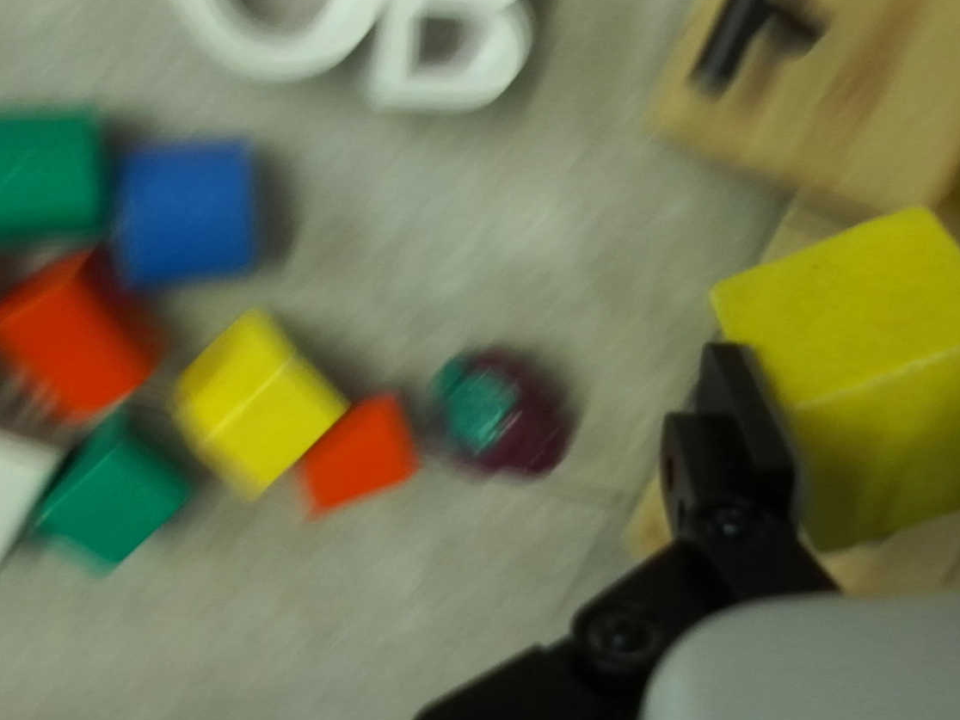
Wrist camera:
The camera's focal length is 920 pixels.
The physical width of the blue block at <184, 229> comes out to 41 mm.
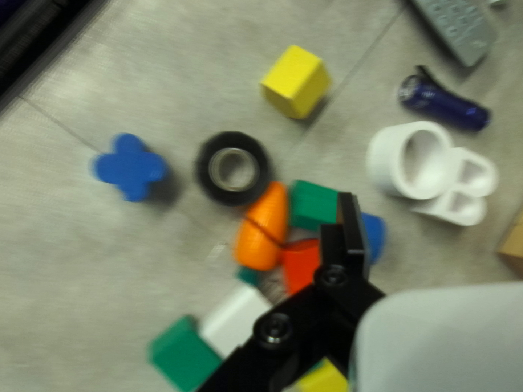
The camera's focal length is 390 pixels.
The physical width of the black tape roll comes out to 53 mm.
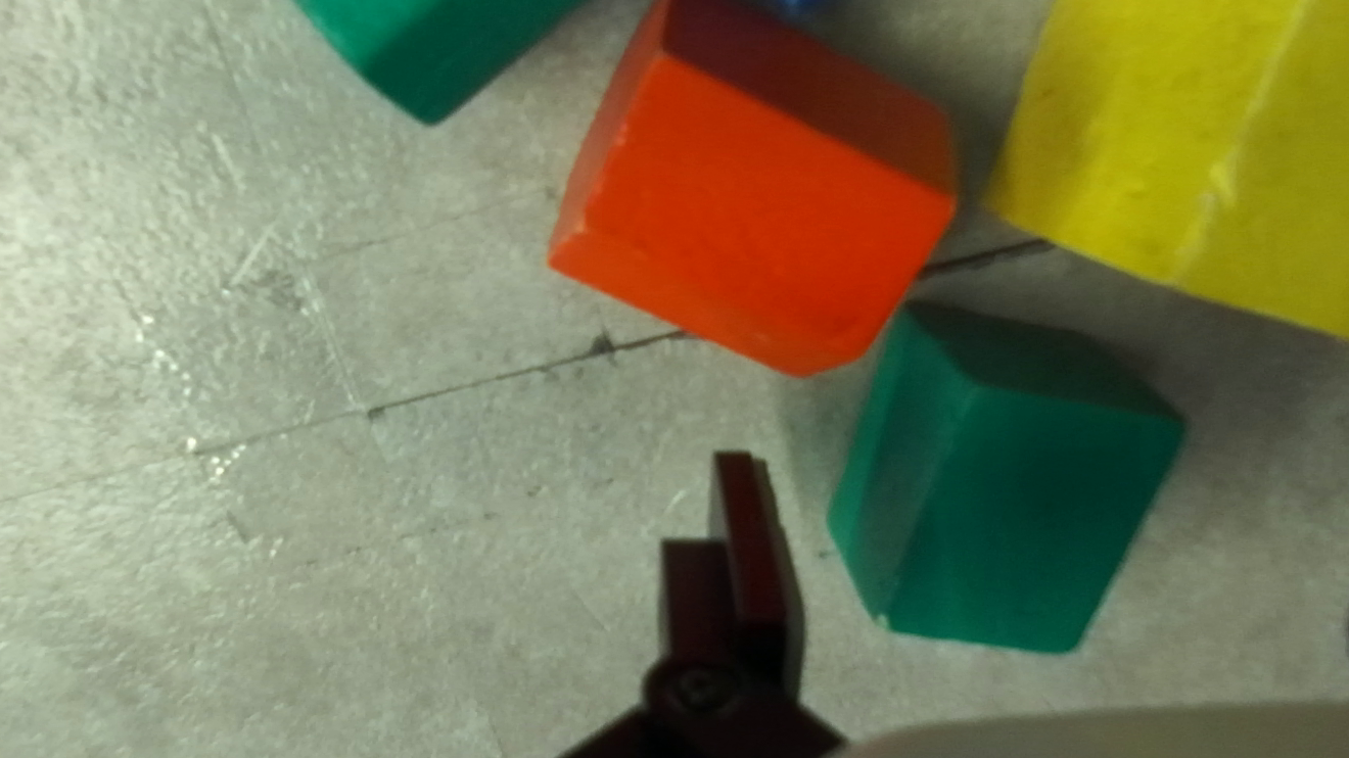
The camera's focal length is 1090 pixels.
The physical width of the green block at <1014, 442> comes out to 43 mm.
